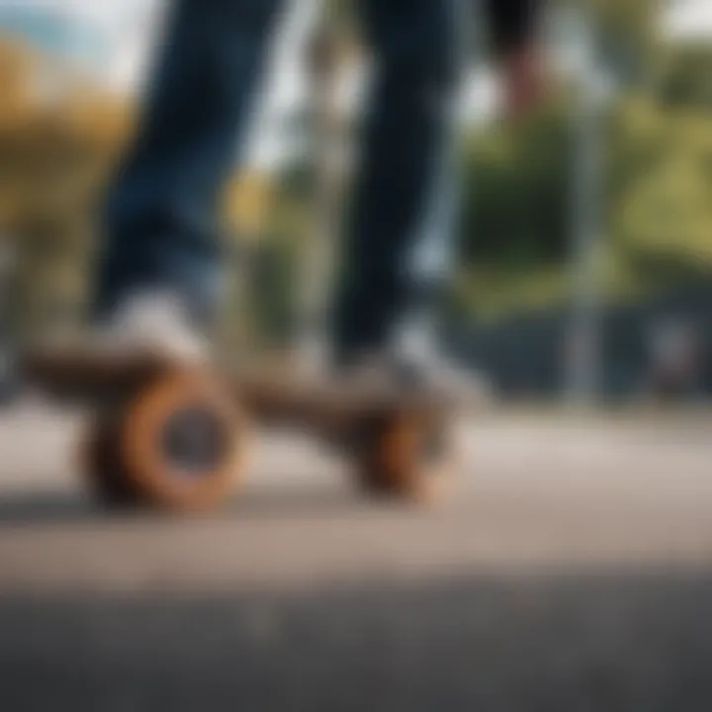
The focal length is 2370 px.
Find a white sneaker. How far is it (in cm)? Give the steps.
Position in the image: (152, 328)
Edge pixels: (102, 324), (205, 339)
Apparent span = sqrt((205 - 102)^2 + (339 - 324)^2) = 104 px
True span: about 12.0 cm
Depth = focal length * true span / apparent span = 2370 * 12.0 / 104 = 273.5 cm
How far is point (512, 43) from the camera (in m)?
2.955
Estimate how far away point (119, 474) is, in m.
2.842
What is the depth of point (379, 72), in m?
3.096
